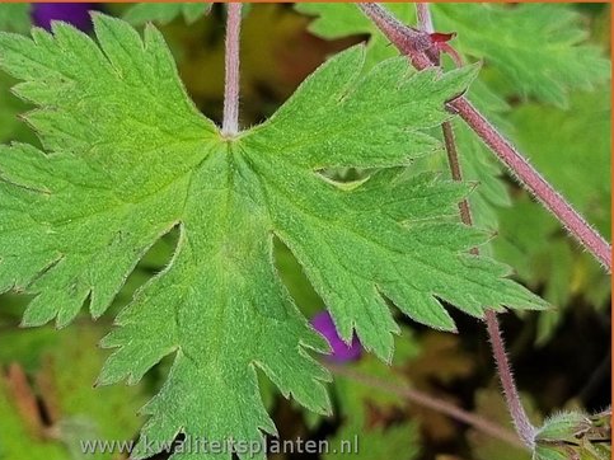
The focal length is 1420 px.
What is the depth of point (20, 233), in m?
0.180
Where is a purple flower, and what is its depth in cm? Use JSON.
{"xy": [336, 339], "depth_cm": 24.1}
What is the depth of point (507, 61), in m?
0.218
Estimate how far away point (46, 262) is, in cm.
18.0
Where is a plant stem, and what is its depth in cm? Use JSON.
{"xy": [431, 403], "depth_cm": 23.5}
